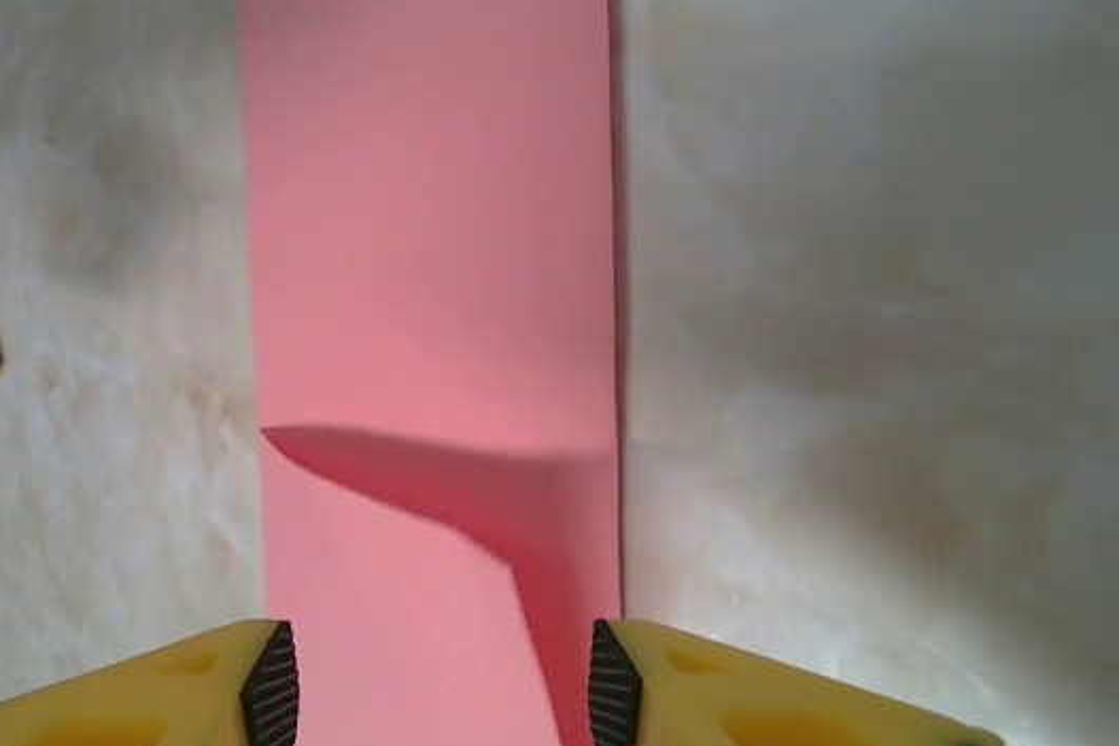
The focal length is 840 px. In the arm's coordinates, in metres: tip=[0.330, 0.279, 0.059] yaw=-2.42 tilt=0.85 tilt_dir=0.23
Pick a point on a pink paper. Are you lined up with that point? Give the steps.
Pink paper: pixel (427, 54)
Spot straight below the gripper: (660, 558)
Error right in the picture ≈ -0.046 m
Error up in the picture ≈ 0.082 m
Picture right, in the arm's axes = (cos(yaw), sin(yaw)) = (cos(-2.42), sin(-2.42)) = (-0.751, -0.661)
Picture up, in the arm's axes = (-sin(yaw), cos(yaw)) = (0.661, -0.751)
Move = error right · picture right + error up · picture up = -0.046 · (-0.751, -0.661) + 0.082 · (0.661, -0.751) = (0.089, -0.031) m
Goal = tip + move = (0.330, 0.279) + (0.089, -0.031) = (0.419, 0.248) m
Distance to move = √(0.089² + (-0.031)²) = 0.094 m
Lined up (within 0.02 m)? 0.094 ≥ 0.02, so no
